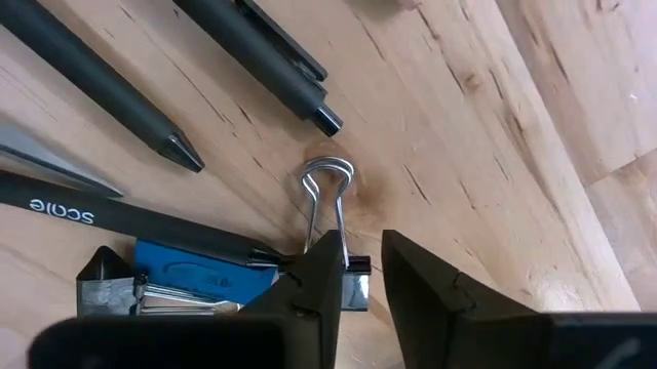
What is the fingertip distance to the blue binder clip located at (190,282)?
Approximately 2.8 inches.

